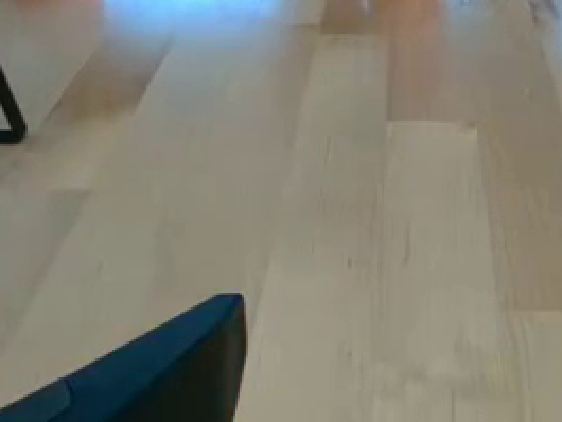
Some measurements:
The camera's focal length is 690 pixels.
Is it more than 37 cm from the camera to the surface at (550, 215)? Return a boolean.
False
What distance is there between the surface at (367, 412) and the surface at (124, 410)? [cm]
17.4 cm or so.
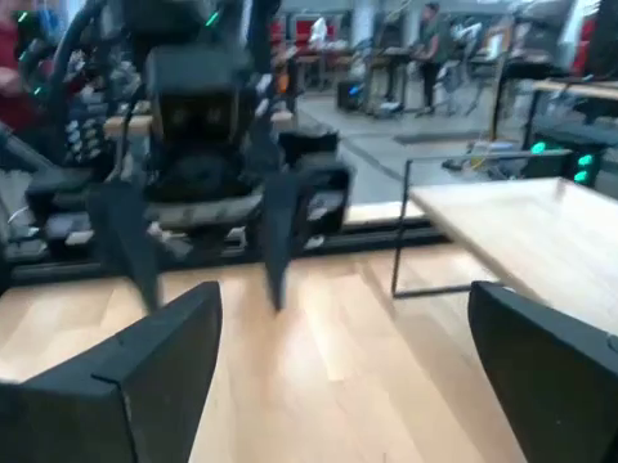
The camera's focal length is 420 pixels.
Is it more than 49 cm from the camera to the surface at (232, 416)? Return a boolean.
False
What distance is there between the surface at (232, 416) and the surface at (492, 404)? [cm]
23.2 cm or so.
